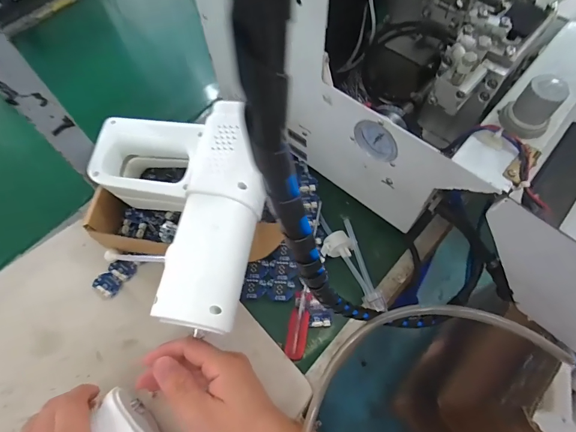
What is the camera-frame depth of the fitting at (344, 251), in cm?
39.1
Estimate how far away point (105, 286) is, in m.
0.38
